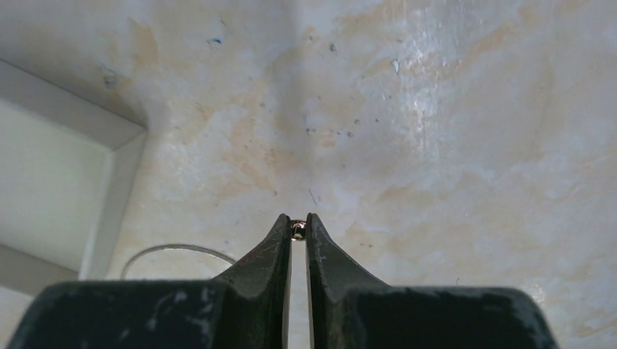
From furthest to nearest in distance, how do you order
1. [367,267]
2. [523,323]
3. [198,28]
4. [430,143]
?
[367,267], [430,143], [198,28], [523,323]

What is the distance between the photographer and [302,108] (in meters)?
0.16

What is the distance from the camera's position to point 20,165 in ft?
0.58

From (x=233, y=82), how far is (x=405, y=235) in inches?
5.18

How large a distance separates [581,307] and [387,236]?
0.15 metres

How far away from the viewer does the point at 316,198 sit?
0.598 feet

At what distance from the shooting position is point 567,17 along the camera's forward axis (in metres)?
0.13

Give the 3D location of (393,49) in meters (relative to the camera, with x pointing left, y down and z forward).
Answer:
(-0.038, -0.057, 0.142)

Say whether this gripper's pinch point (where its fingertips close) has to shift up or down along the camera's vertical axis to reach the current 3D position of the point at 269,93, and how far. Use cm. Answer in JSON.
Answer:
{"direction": "up", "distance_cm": 6.1}

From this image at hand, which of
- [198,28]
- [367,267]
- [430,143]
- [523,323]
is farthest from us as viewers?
[367,267]

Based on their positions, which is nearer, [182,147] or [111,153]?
[111,153]

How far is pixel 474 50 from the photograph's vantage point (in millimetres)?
140

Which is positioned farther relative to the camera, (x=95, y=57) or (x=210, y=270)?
(x=210, y=270)

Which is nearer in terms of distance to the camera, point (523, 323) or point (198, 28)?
point (523, 323)

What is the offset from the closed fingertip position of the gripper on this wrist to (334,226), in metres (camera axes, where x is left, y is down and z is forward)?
(-0.019, 0.010, 0.043)

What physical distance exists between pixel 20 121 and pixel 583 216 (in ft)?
1.03

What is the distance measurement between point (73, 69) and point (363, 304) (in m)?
0.18

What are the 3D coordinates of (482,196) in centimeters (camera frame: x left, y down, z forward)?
(-9.8, 1.1, 17.6)

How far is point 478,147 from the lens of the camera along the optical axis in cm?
16.2

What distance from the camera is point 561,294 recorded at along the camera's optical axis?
0.687ft

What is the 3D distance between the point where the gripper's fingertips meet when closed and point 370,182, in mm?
50

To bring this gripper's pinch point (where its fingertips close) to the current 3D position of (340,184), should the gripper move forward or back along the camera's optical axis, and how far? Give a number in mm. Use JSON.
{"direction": "forward", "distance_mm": 28}

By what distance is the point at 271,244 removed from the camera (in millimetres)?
102

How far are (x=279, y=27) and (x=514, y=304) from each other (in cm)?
13.8

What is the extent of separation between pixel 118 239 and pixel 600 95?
0.28 m

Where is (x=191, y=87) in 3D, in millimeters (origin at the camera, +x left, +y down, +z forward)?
(58, -44, 155)

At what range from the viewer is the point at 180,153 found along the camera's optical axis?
0.17m
